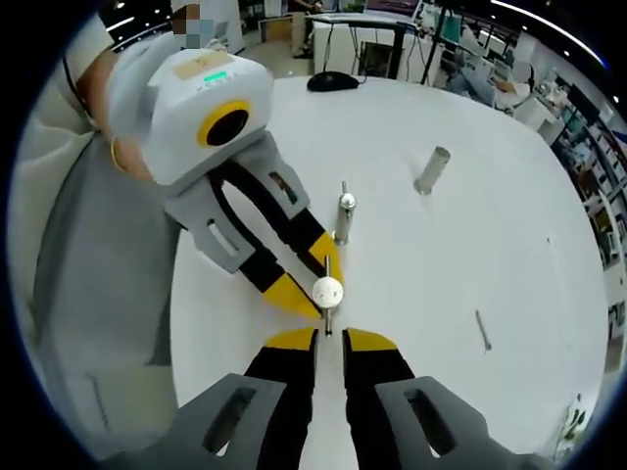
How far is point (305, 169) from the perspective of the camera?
248 mm

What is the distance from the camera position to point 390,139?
0.28 metres

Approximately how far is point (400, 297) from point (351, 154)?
190 mm

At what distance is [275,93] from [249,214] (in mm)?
308

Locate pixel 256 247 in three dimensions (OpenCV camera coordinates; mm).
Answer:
(-41, 6, 122)

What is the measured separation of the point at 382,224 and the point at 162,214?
27.5cm

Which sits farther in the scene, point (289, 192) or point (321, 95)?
point (321, 95)

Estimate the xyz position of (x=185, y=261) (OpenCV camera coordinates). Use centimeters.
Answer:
(-15.4, 2.6, 19.3)

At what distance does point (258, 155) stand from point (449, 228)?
0.22m

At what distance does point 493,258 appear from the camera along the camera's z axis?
19.9 cm

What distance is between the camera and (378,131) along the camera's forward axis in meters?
0.29

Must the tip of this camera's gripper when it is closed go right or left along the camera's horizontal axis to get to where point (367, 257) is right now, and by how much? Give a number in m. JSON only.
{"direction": "right", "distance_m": 0.039}

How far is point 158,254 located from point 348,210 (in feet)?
0.78

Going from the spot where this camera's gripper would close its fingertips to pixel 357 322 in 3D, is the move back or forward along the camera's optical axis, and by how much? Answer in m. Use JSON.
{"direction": "forward", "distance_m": 0.047}

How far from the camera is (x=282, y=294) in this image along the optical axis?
126 millimetres

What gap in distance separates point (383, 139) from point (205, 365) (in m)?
0.37

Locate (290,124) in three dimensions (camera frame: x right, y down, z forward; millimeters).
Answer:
(-54, -180, 293)

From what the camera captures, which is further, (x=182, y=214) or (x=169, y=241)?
(x=169, y=241)

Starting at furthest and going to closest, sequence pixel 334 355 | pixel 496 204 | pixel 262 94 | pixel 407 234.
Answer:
1. pixel 496 204
2. pixel 407 234
3. pixel 334 355
4. pixel 262 94

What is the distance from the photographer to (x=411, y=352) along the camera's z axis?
0.16m

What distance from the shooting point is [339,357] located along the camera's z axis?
0.522ft

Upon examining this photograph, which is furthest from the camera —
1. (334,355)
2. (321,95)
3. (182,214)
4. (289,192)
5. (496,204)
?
(321,95)

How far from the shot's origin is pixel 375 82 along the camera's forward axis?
0.39m

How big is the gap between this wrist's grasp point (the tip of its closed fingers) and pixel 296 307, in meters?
0.03

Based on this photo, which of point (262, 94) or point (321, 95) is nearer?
point (262, 94)

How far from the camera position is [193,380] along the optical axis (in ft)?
0.46

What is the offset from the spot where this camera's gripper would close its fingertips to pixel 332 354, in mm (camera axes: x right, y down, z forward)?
(3, 40, 35)
